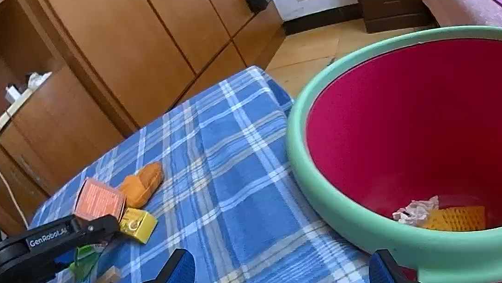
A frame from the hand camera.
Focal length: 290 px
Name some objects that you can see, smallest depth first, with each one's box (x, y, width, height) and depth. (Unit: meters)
yellow box: [120, 208, 37, 37], 0.236 m
orange plush toy: [118, 162, 46, 47], 0.265 m
yellow sponge: [422, 206, 64, 26], 0.317 m
crumpled white tissue: [392, 195, 47, 31], 0.356 m
brown wooden piece: [179, 43, 67, 60], 1.384 m

